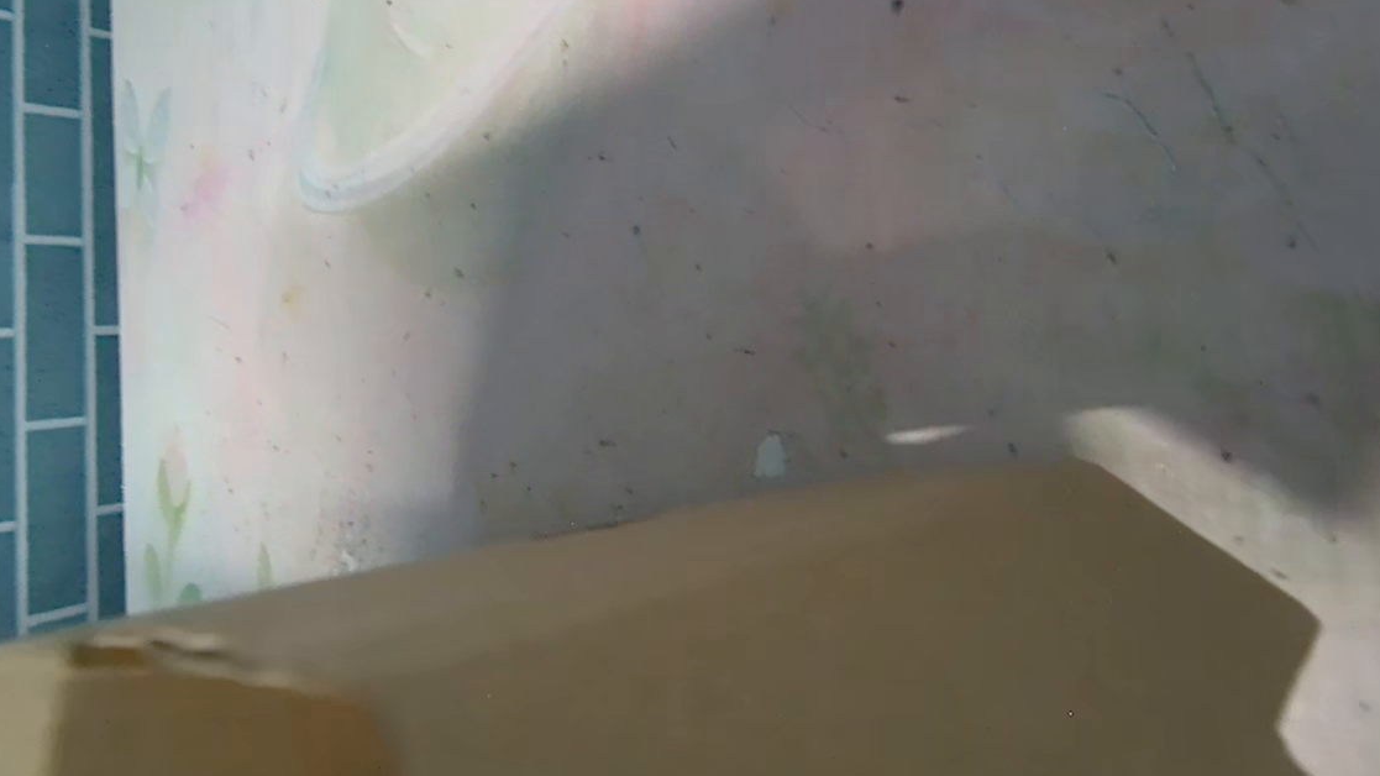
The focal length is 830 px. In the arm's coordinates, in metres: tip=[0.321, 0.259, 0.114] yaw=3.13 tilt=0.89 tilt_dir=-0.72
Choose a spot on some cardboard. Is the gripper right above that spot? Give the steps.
Cardboard: pixel (641, 701)
Going straight down, the gripper lands at: (1043, 562)
Error right in the image ≈ 0.017 m (as if seen from straight overhead; perspective puts the point's pixel left of the landing spot)
Error up in the image ≈ 0.016 m (as if seen from straight overhead; perspective puts the point's pixel below the landing spot)
Image right, in the arm's axes = (cos(yaw), sin(yaw)) = (cos(3.13), sin(3.13)) = (-1.000, 0.012)
Image up, in the arm's axes = (-sin(yaw), cos(yaw)) = (-0.012, -1.000)
Move = error right × image right + error up × image up = 0.017 × (-1.000, 0.012) + 0.016 × (-0.012, -1.000) = (-0.017, -0.016) m
Goal = tip + move = (0.321, 0.259) + (-0.017, -0.016) = (0.304, 0.243) m
Length of the move = √((-0.017)² + (-0.016)²) = 0.023 m
Lined up (within 0.02 m)? 0.023 ≥ 0.02, so no
